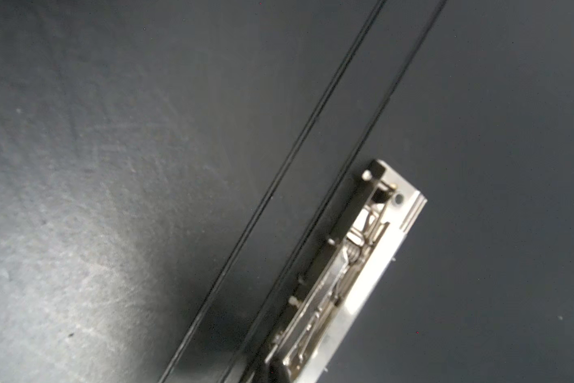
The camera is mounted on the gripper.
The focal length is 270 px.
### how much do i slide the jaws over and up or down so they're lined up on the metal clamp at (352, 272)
Right: 3.1 cm, up: 2.6 cm.

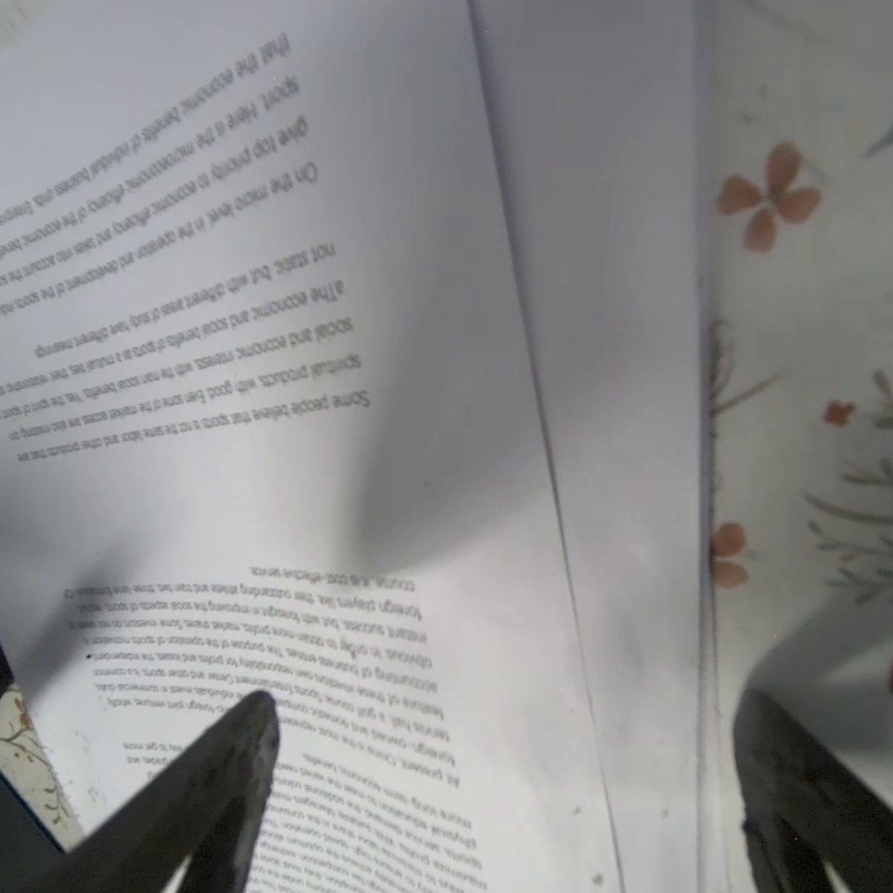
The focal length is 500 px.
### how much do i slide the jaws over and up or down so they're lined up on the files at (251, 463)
Left: 5.9 cm, up: 2.9 cm.

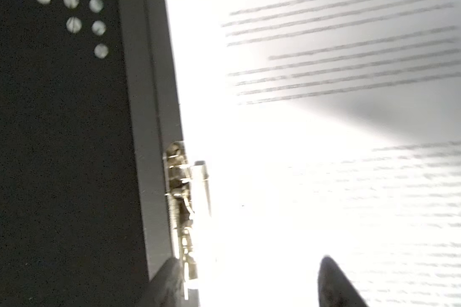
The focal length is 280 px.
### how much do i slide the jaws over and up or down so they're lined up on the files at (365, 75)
Right: 7.5 cm, up: 2.6 cm.

